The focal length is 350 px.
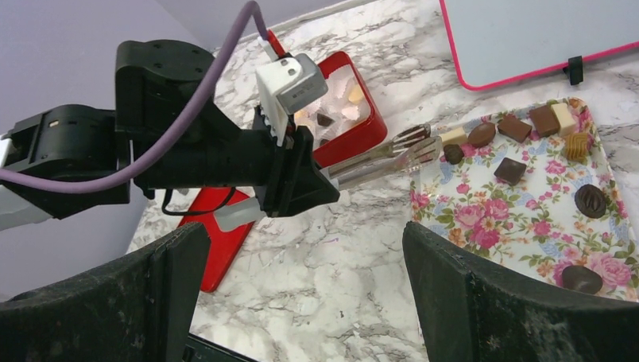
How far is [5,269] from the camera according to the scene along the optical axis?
25.54 inches

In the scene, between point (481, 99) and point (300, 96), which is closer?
point (300, 96)

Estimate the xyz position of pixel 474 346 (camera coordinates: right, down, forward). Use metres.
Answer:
(0.038, 0.040, 0.083)

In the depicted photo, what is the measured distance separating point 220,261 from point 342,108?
13.61 inches

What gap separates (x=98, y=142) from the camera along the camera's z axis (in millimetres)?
262

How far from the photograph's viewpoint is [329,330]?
1.504 feet

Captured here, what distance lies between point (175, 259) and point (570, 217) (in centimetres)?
41.0

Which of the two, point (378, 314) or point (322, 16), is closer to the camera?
point (378, 314)

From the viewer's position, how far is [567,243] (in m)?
0.36

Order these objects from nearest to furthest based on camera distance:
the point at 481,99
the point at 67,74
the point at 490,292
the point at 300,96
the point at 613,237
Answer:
the point at 490,292 < the point at 300,96 < the point at 613,237 < the point at 481,99 < the point at 67,74

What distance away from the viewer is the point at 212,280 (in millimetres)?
599

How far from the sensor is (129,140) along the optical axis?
10.23 inches

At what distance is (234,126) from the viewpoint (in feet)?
0.99

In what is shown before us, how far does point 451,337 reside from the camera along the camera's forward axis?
3.80 inches

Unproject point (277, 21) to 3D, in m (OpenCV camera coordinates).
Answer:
(-0.108, -0.412, 0.891)

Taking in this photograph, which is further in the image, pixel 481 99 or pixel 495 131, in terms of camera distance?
pixel 481 99

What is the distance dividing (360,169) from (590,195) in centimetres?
24.5

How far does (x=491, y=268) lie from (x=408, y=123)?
1.540 feet

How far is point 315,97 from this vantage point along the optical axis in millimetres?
288

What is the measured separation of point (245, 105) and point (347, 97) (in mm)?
290

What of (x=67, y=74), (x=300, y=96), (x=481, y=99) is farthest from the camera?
(x=67, y=74)

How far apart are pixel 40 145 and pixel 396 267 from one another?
15.39 inches

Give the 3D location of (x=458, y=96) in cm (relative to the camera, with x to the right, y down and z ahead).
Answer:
(20.6, -12.5, 51.3)
